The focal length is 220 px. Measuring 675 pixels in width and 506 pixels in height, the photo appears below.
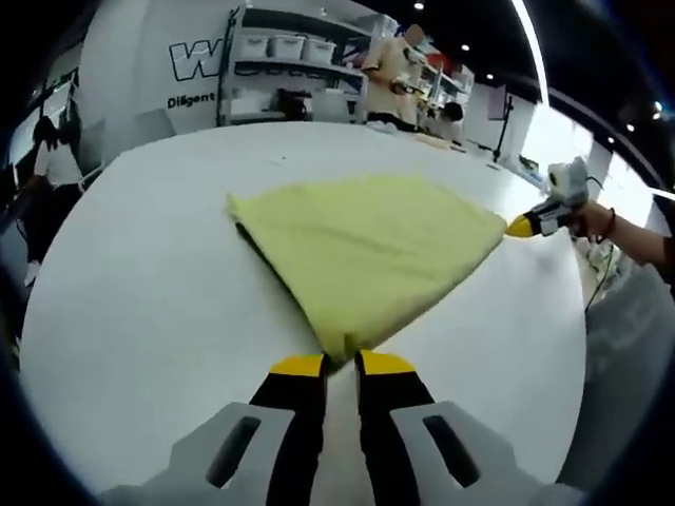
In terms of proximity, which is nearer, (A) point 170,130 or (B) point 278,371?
(B) point 278,371

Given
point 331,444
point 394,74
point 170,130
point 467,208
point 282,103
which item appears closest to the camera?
point 331,444

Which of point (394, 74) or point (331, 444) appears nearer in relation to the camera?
point (331, 444)

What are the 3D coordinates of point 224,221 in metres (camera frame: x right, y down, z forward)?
(-0.124, -0.033, 0.209)

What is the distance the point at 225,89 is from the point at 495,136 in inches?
186.36

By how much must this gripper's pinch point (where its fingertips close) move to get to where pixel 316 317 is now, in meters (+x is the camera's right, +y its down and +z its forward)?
(-0.013, -0.011, 0.007)

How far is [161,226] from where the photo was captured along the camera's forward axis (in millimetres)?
187

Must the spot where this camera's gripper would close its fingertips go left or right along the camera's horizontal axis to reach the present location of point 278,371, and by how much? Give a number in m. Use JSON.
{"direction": "left", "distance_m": 0.025}

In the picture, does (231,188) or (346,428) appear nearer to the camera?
(346,428)

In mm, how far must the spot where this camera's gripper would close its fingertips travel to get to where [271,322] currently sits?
45

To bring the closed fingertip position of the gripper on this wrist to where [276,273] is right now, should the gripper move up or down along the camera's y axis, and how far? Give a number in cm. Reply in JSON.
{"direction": "up", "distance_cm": 3.5}

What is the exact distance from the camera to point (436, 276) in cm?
18.5

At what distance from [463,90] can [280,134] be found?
15.570 ft

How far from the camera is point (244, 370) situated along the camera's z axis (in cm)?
10.5

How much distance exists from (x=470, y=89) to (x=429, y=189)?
532.0 centimetres

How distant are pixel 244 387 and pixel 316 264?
0.343ft

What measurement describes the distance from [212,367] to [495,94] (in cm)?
257.3

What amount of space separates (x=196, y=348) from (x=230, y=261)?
8.0 cm

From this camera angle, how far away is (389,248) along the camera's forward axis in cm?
20.5

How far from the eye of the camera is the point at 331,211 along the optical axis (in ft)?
0.793

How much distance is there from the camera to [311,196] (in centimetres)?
26.5

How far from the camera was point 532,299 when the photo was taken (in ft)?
0.617

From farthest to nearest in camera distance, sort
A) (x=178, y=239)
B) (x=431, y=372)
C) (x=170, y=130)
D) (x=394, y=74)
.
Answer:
(x=170, y=130) → (x=394, y=74) → (x=178, y=239) → (x=431, y=372)

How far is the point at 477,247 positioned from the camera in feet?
0.799

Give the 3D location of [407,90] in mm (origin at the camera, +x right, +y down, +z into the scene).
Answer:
(388, -977, 1041)

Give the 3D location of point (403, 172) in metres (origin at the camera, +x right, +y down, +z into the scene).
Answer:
(0.130, -0.173, 0.447)

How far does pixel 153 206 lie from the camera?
0.214 m
